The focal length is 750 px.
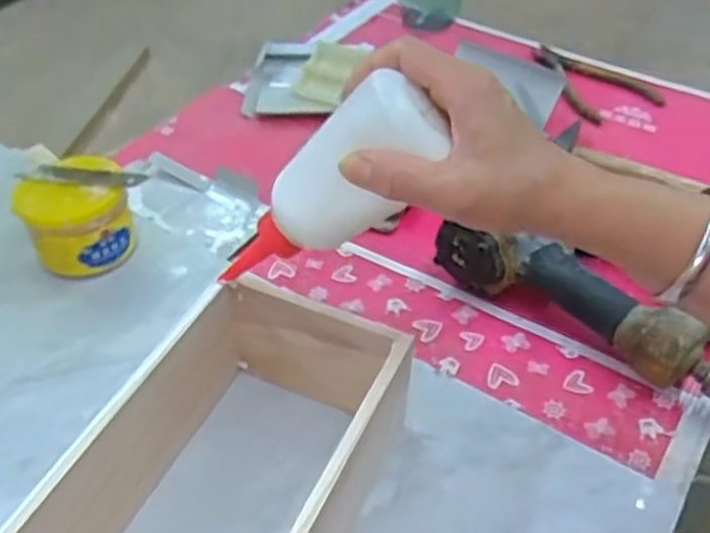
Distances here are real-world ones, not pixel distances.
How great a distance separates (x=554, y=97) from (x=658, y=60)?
0.236 meters

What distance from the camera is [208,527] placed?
436mm

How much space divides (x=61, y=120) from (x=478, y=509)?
1.969ft

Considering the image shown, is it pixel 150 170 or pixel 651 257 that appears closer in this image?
pixel 651 257

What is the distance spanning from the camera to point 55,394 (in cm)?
49.9

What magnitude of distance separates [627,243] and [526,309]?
0.192m

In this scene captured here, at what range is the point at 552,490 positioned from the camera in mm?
455

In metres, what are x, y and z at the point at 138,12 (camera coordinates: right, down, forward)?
(-0.273, -0.320, 0.945)

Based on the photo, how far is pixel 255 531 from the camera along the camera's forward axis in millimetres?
437

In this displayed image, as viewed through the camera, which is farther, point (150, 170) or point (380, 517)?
point (150, 170)

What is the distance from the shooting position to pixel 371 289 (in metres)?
0.599

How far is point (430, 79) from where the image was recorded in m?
0.389

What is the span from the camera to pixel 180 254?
59.6 centimetres

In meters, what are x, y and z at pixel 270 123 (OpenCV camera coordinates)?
(-0.087, -0.147, 0.772)

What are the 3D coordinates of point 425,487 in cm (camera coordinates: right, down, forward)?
(4.3, 13.4, 45.7)

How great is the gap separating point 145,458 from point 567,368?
294mm

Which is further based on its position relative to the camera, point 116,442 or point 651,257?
point 116,442

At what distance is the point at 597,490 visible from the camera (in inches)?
18.01

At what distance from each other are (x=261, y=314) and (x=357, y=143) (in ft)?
0.450

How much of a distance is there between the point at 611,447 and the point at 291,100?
0.482 m

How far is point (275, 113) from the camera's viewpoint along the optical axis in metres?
0.772

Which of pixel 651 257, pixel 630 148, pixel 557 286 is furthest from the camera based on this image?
pixel 630 148

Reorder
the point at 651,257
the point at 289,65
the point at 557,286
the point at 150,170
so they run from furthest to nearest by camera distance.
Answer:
the point at 289,65
the point at 150,170
the point at 557,286
the point at 651,257
